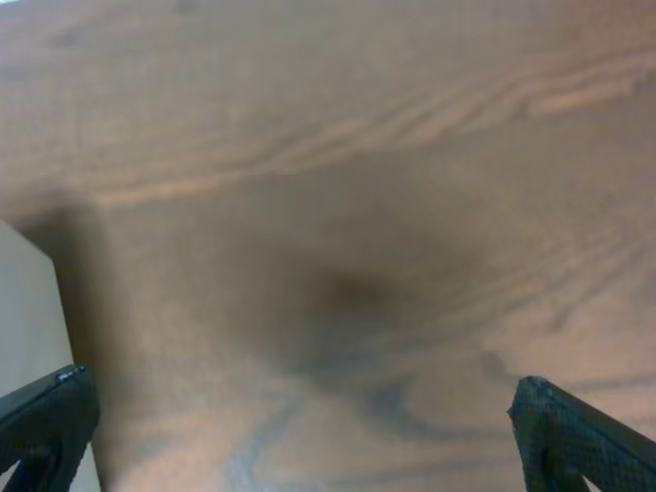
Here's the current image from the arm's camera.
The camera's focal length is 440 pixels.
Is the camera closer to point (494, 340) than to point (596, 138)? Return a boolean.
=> True
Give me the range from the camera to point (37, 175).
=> 37.2 centimeters
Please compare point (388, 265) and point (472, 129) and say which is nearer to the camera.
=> Point (388, 265)
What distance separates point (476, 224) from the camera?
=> 34.0 centimeters
